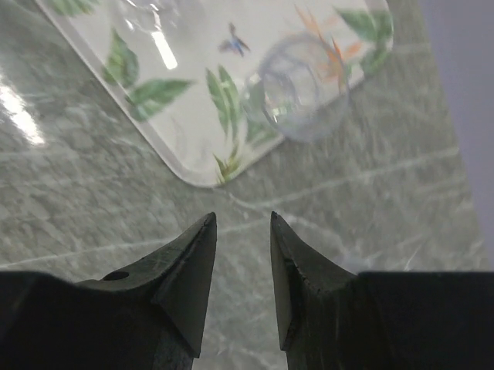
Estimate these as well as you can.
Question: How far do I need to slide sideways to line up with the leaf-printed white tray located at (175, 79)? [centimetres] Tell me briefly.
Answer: 7.4 cm left, more or less.

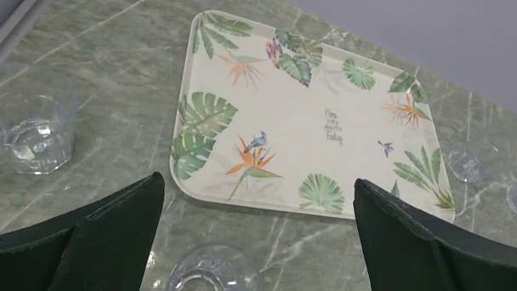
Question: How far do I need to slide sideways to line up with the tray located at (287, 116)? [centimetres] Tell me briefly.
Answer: 2.7 cm right, more or less.

